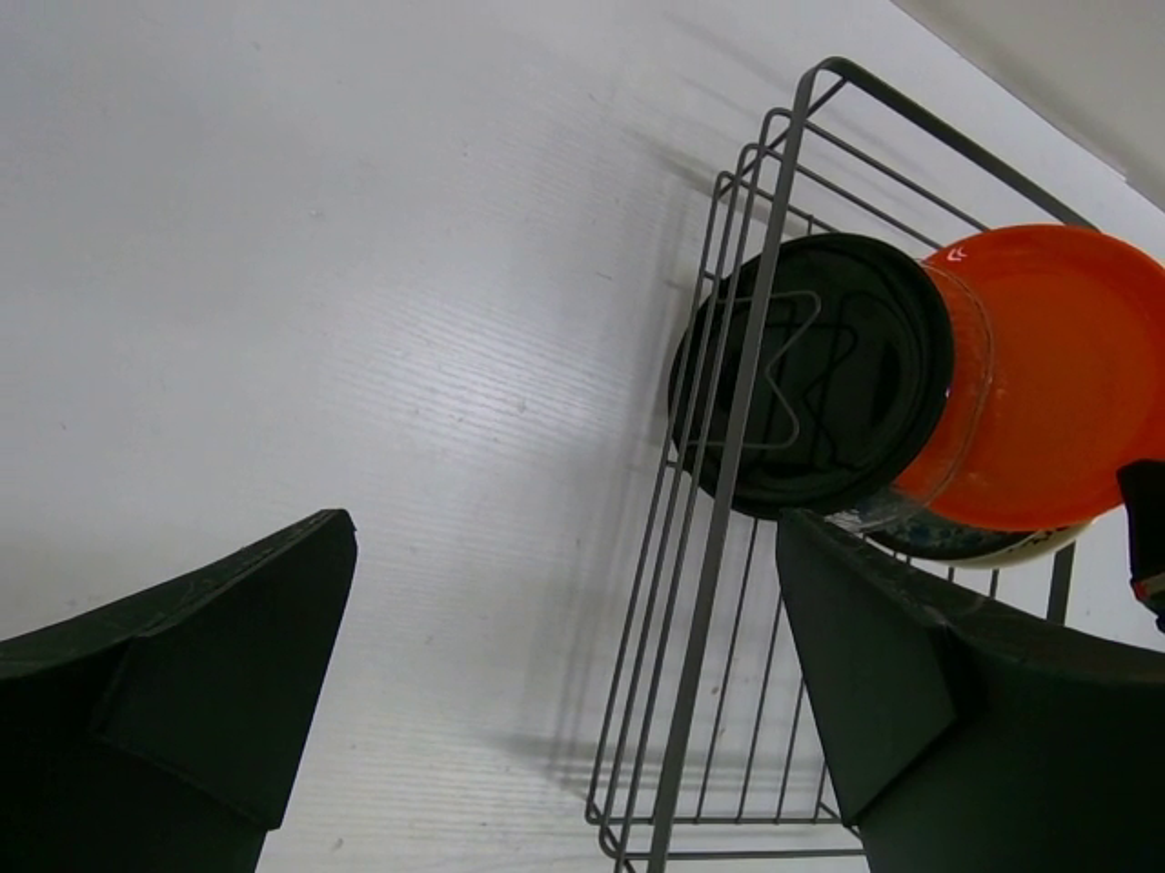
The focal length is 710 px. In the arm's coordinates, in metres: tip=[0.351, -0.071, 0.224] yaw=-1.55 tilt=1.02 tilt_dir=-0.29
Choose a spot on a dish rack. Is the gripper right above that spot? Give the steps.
Dish rack: pixel (710, 772)
Spot straight below the gripper: (373, 503)
Error right in the image ≈ 0.202 m
Error up in the image ≈ -0.165 m
Image right, in the arm's axes = (cos(yaw), sin(yaw)) = (cos(-1.55), sin(-1.55)) = (0.021, -1.000)
Image up, in the arm's axes = (-sin(yaw), cos(yaw)) = (1.000, 0.021)
Move = error right × image right + error up × image up = 0.202 × (0.021, -1.000) + (-0.165) × (1.000, 0.021) = (-0.161, -0.205) m
New position = tip + move = (0.351, -0.071) + (-0.161, -0.205) = (0.190, -0.276) m
Length of the move = √((-0.161)² + (-0.205)²) = 0.261 m
Lined up (within 0.02 m)? 0.261 ≥ 0.02, so no
